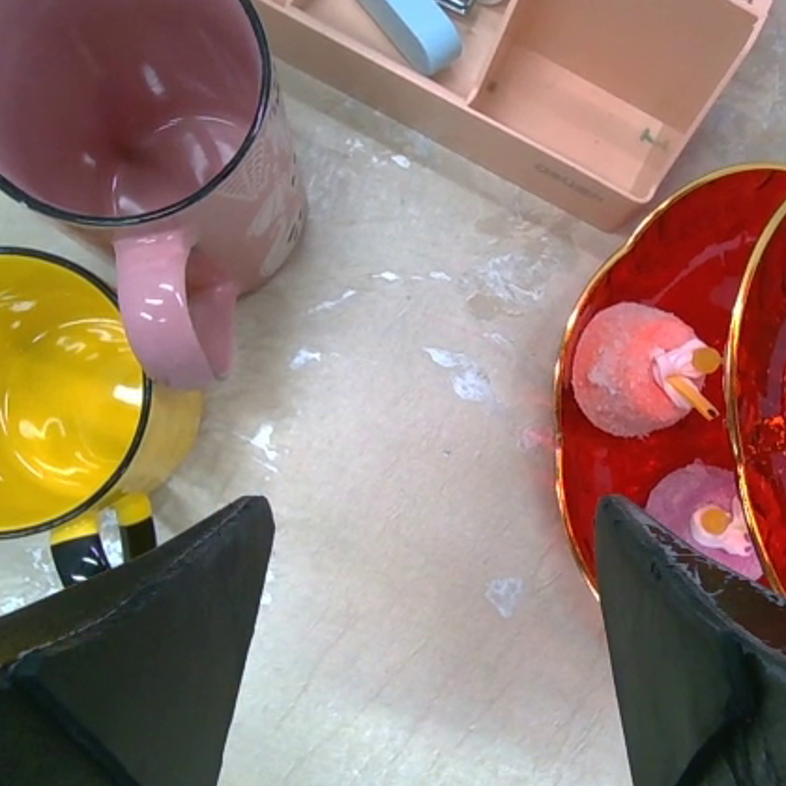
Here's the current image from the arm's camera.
[INFO] left/right shift for the pink mug located at (111, 94): Left 4.8 inches.
[INFO] lateral gap to the pink sweet located at (622, 401): Right 2.7 inches.
[INFO] the yellow mug located at (15, 416) lateral side: Left.
